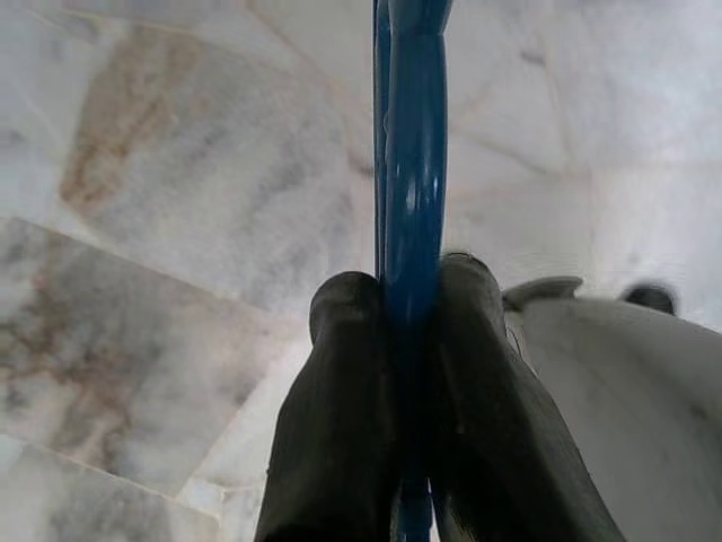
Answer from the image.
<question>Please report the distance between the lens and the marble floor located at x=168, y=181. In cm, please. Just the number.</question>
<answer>63.1</answer>
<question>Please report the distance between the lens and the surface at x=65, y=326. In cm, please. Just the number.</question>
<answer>66.5</answer>
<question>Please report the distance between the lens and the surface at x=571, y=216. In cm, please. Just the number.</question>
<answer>60.7</answer>
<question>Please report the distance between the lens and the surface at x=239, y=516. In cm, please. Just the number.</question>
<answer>68.9</answer>
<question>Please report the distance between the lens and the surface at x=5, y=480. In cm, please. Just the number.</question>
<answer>69.5</answer>
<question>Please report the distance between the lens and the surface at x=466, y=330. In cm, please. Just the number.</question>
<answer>6.8</answer>
